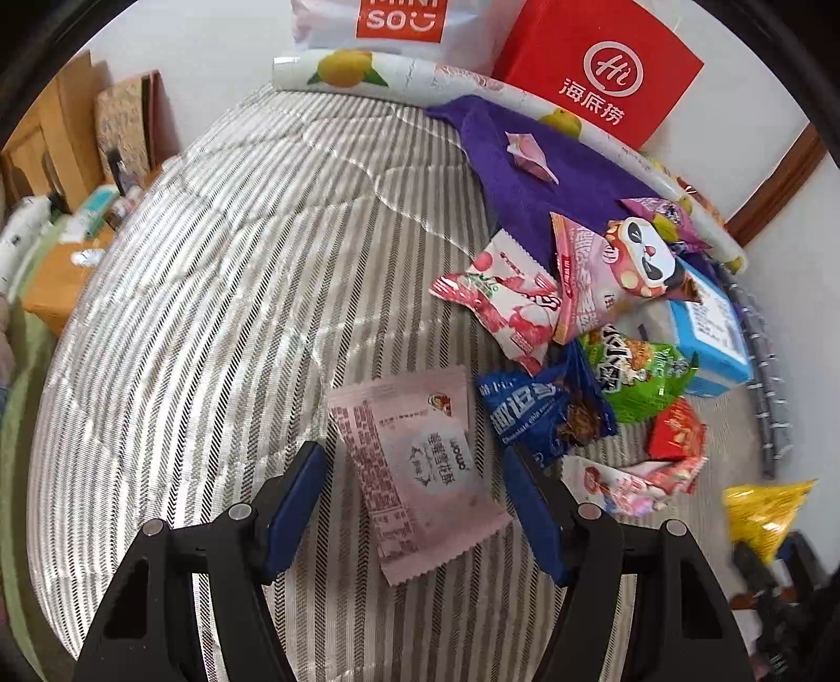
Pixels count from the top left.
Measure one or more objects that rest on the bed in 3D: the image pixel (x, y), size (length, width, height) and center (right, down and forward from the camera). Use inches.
pink snack packet: [428, 503]; [3.1, 2.0, 0.8]; [0.0, 1.9, 4.5] in

